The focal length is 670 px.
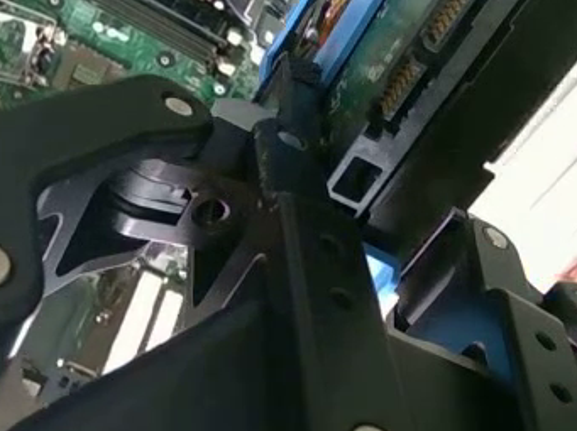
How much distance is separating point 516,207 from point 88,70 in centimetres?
31.2

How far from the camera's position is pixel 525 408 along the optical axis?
8.0cm

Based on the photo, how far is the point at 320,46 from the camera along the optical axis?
0.548 feet

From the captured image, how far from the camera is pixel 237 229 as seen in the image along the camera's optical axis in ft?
0.36

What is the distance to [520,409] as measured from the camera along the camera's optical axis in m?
0.08

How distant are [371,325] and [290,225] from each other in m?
0.02

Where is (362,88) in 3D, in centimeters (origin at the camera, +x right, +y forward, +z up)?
(1.5, 13.4, 2.6)

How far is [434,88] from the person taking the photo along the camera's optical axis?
0.397 ft

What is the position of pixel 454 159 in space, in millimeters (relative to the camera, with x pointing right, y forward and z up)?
(32, 128, 11)

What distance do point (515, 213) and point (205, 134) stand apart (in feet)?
1.38

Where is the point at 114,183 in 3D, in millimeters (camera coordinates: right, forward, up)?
(-26, 103, 5)

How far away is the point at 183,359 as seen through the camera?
0.241 feet

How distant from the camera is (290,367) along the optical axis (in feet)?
0.24

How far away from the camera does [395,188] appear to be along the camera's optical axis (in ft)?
0.43

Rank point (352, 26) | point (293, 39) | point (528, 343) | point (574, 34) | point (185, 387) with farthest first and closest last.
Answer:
point (293, 39) > point (352, 26) > point (574, 34) > point (528, 343) > point (185, 387)

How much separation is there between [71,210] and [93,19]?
0.35 metres

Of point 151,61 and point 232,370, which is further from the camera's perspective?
point 151,61

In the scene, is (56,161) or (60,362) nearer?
(56,161)

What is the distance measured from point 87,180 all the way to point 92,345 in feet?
1.25

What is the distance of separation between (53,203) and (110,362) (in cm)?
38.1

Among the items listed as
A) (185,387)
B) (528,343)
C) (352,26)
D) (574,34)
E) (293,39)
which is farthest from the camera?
(293,39)

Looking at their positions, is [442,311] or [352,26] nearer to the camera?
[442,311]

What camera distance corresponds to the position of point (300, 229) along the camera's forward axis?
0.295 ft
